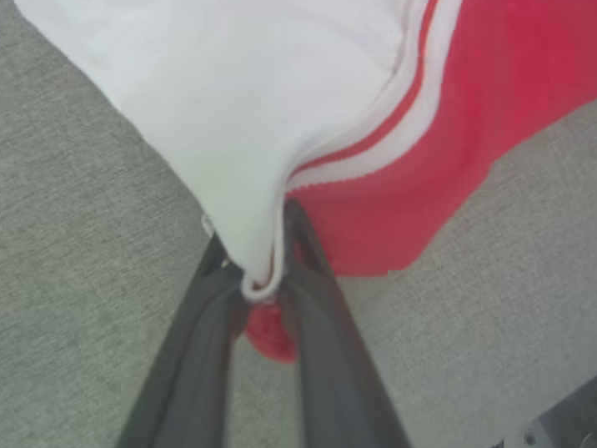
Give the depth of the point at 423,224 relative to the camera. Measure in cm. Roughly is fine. 15 centimeters
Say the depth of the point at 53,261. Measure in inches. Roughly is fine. 5 inches
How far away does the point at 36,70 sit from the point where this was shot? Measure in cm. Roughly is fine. 13 centimeters
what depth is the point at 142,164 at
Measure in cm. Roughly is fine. 14 centimeters
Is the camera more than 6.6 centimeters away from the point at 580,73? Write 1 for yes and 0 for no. 1
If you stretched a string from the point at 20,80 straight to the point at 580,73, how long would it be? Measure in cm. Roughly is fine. 21 centimeters
